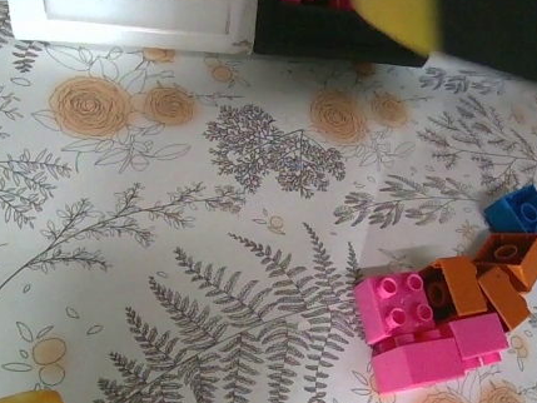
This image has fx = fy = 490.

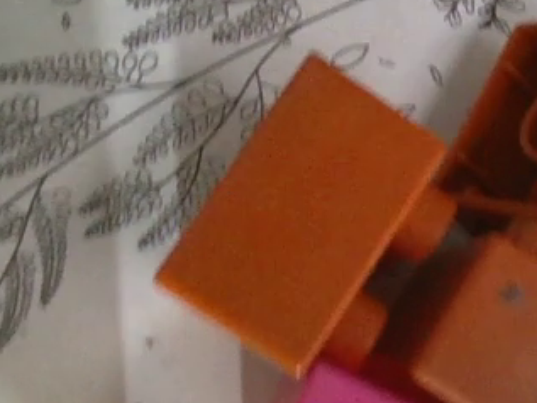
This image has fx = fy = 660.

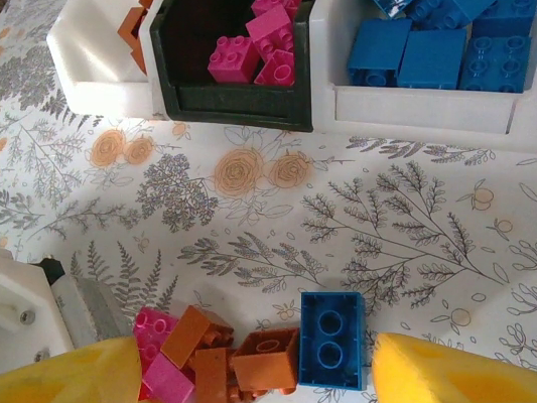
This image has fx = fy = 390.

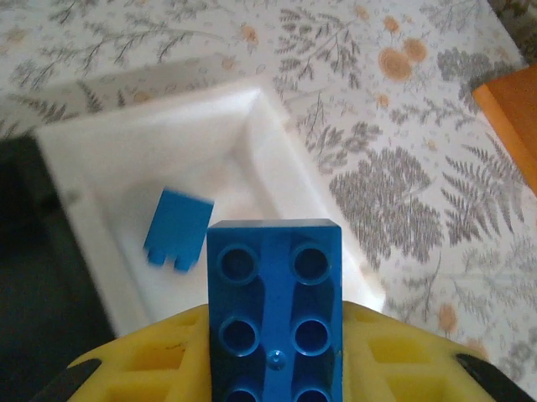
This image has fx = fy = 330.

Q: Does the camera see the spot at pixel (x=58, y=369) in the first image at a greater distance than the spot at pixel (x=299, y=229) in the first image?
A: no
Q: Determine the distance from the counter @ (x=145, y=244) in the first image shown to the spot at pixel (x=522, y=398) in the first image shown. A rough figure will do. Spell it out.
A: two hundred twenty-three millimetres
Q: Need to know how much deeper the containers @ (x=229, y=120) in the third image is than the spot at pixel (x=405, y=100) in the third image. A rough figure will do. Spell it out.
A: sixty-three millimetres
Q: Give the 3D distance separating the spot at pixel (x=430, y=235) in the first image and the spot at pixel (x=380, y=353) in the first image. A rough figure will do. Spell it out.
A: ninety-two millimetres
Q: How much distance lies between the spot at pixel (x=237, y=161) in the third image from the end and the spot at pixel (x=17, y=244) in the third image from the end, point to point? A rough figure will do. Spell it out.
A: forty-six millimetres
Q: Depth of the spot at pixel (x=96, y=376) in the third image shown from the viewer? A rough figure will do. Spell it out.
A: sixty-nine millimetres
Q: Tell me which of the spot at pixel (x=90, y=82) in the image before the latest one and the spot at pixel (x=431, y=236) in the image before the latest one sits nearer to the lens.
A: the spot at pixel (x=431, y=236) in the image before the latest one
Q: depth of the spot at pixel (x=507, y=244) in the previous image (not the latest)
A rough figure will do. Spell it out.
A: two hundred twelve millimetres
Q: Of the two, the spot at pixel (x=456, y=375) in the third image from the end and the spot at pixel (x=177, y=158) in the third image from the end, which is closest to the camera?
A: the spot at pixel (x=456, y=375) in the third image from the end
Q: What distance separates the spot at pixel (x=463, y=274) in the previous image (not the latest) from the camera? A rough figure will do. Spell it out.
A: two hundred fourteen millimetres
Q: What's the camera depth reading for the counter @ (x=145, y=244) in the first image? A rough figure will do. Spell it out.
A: two hundred forty-two millimetres
